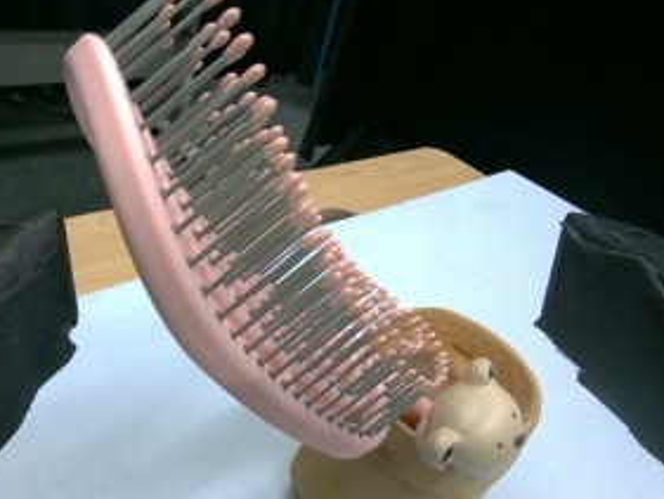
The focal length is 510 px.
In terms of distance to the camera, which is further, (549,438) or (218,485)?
(549,438)

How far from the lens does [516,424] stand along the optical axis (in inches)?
6.04

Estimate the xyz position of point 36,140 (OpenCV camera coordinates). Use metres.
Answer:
(-0.972, -0.359, 1.588)

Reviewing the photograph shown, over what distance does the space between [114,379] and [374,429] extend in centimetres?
16.5

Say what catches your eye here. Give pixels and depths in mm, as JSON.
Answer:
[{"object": "pink hairbrush", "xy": [246, 263], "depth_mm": 83}, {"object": "holder", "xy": [412, 467], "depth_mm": 168}]

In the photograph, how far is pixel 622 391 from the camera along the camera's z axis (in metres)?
0.083

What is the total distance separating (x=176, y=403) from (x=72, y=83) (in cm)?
19.3

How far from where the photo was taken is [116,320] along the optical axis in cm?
26.7

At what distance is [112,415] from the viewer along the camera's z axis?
0.223 m

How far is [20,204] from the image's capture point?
1.318 m

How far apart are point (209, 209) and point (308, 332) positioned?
0.032m

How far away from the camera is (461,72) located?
1262 mm

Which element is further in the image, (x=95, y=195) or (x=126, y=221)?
(x=95, y=195)

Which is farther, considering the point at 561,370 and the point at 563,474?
the point at 561,370

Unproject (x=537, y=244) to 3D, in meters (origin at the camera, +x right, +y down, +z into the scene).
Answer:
(0.178, -0.004, 0.471)

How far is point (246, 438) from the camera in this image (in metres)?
0.235

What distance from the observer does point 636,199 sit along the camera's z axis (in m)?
0.918

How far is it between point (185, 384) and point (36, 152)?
1600 mm
